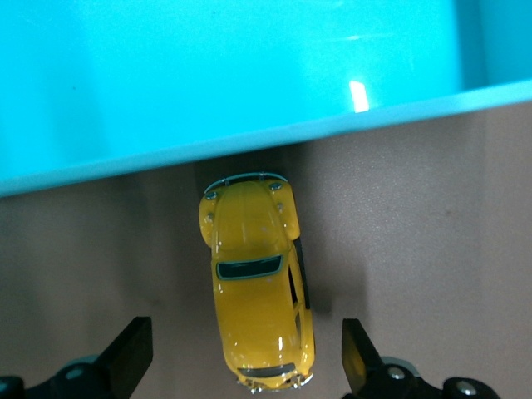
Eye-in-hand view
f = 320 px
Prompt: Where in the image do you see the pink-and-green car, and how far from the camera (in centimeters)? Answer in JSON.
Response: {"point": null, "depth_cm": null}

